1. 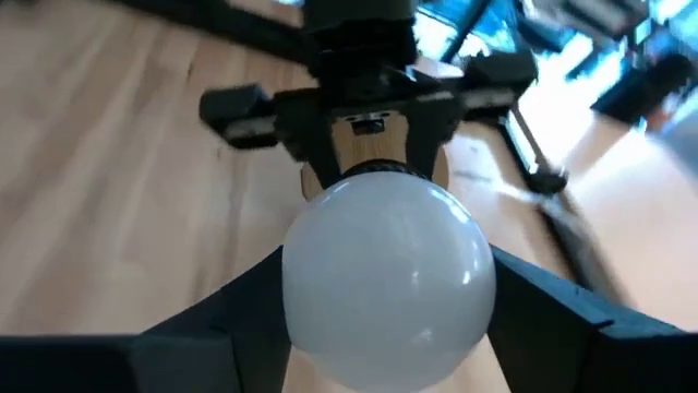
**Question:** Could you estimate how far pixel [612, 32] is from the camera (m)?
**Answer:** Pixel [612, 32] sits about 1.933 m away.

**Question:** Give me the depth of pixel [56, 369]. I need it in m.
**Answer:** About 0.035 m from the camera.

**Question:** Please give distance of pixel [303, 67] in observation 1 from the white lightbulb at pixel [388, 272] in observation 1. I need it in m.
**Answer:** Straight line: 0.519 m.

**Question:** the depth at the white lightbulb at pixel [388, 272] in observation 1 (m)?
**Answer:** Maybe 0.081 m.

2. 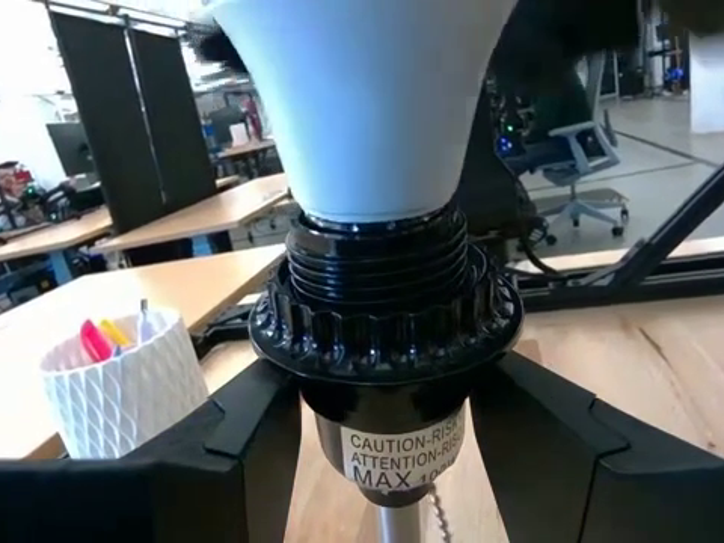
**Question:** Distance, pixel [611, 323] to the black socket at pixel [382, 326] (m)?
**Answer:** I get 0.487 m.

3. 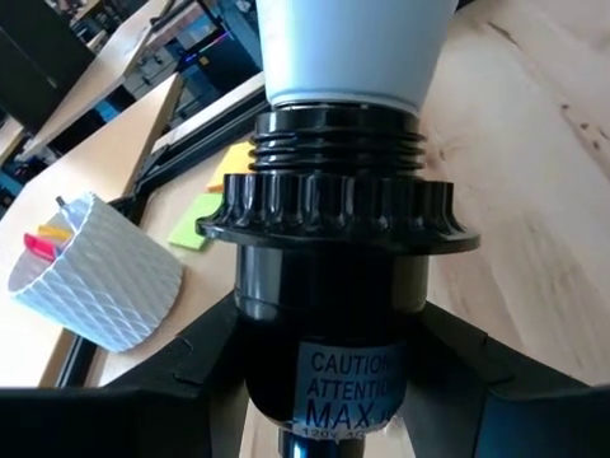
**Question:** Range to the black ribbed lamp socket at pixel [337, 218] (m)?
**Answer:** The black ribbed lamp socket at pixel [337, 218] sits about 0.070 m away.

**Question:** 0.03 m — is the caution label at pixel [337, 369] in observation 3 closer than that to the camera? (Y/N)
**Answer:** N

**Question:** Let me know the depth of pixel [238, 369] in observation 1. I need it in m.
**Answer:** Looks like 0.061 m.

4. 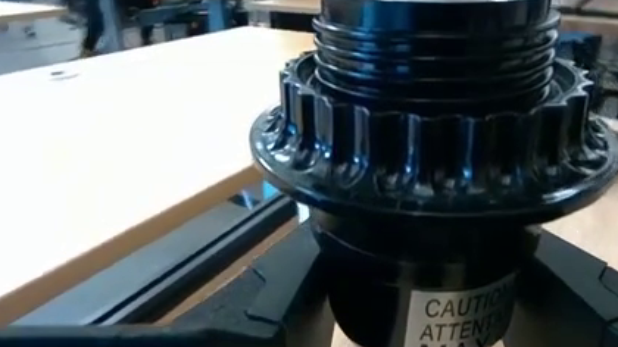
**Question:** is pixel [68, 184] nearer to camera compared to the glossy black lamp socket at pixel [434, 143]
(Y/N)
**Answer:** N

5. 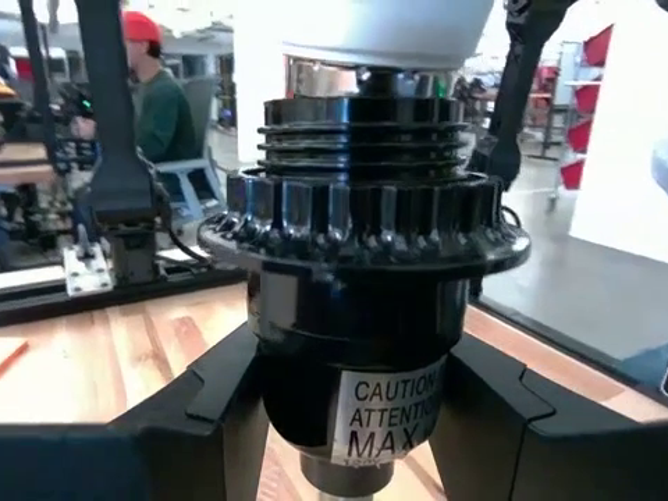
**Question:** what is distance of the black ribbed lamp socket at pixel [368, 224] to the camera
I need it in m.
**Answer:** Estimated at 0.065 m.

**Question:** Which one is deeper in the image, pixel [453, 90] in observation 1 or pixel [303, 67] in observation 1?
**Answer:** That's pixel [303, 67] in observation 1.

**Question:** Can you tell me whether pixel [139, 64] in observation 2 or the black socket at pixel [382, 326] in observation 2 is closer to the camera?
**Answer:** The black socket at pixel [382, 326] in observation 2, it seems.

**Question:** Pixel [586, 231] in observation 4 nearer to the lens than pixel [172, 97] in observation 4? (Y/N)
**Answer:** Y

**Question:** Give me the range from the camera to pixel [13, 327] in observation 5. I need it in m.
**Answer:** Its depth is about 0.485 m.

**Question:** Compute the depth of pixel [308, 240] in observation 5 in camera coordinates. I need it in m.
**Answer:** Close to 0.066 m.

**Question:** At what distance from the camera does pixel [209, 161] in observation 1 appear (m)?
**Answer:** Maybe 0.365 m.

